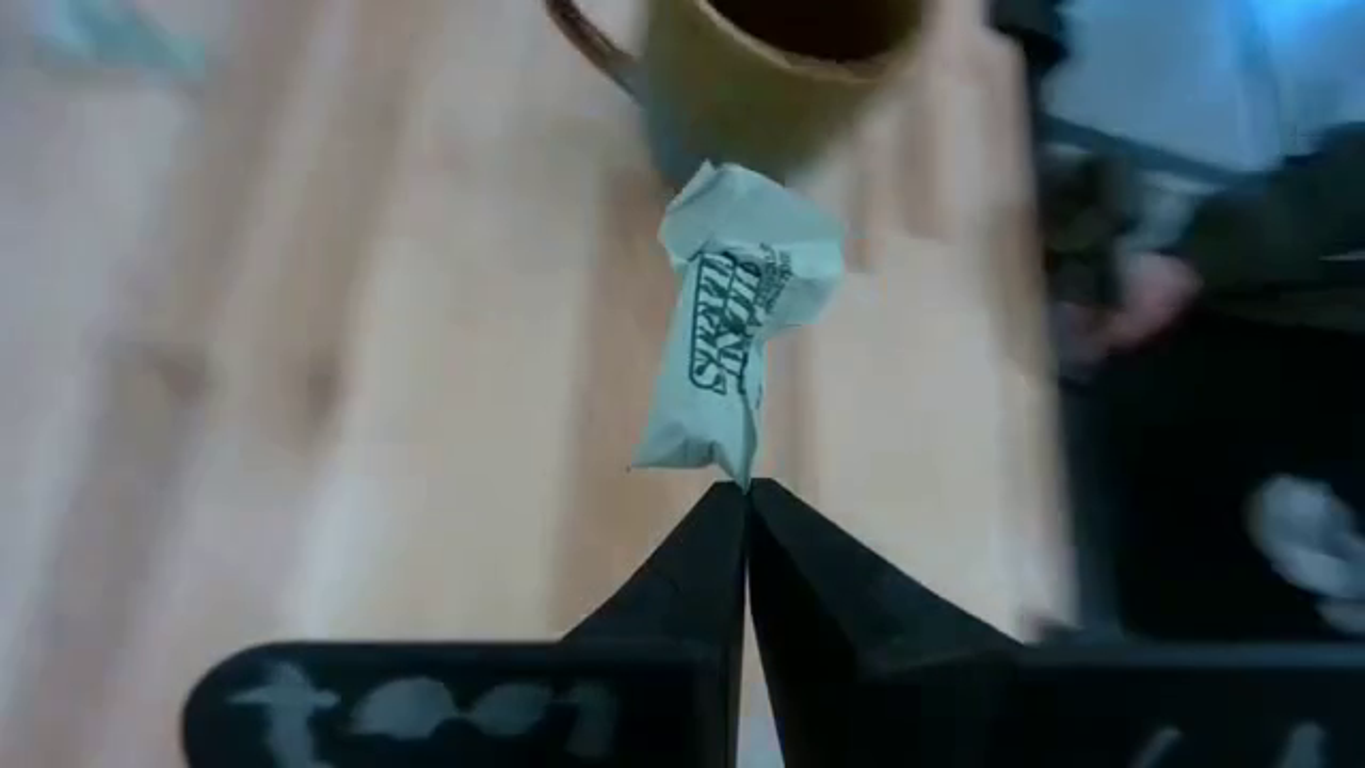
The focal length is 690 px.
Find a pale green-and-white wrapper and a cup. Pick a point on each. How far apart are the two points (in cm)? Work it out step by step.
Pale green-and-white wrapper: at (751, 242), depth ≈ 11.5 cm
Cup: at (756, 73), depth ≈ 21.8 cm
Gap in the image plane ≈ 7.7 cm
Depth gap = 21.8 - 11.5 = 10.3 cm
Total distance = sqrt(gap in the image plane^2 + depth gap^2) = sqrt(7.7^2 + 10.3^2) = 12.9 cm
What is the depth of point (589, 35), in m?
0.282
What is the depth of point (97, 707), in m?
0.213
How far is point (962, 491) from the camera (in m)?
0.311
